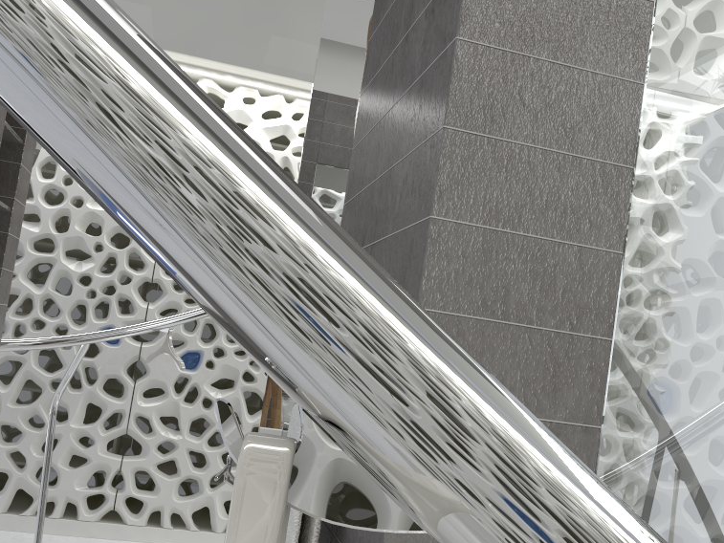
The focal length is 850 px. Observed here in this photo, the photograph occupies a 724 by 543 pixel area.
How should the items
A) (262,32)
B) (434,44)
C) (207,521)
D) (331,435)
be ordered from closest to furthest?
(331,435) → (434,44) → (262,32) → (207,521)

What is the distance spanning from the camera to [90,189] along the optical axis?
1.06 feet

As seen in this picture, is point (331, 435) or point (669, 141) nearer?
point (331, 435)

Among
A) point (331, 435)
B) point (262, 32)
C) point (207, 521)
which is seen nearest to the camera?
point (331, 435)

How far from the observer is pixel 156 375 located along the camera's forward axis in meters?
5.64

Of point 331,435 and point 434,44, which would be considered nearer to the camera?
point 331,435

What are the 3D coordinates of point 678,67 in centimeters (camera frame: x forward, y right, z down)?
(132, 50, -32)

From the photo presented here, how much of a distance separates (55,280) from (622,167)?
492 centimetres

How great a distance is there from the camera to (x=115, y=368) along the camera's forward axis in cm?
559

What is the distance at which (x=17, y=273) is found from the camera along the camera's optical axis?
5.52 meters

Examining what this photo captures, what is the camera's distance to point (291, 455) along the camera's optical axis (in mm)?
309

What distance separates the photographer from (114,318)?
5.61 metres

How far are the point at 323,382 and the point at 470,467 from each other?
6 cm

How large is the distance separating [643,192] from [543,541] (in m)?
1.09

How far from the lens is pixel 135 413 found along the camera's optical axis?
18.4 feet

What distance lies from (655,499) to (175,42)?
4.80 m

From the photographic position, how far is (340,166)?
368cm

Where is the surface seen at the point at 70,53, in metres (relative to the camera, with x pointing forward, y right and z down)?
(0.31, -0.10, -0.08)

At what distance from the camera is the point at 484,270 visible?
123 cm

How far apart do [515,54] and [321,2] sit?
15.2 feet

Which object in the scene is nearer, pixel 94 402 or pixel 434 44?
pixel 434 44

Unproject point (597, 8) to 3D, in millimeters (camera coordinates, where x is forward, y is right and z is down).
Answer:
(1294, 360, -403)

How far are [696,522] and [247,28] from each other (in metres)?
4.83
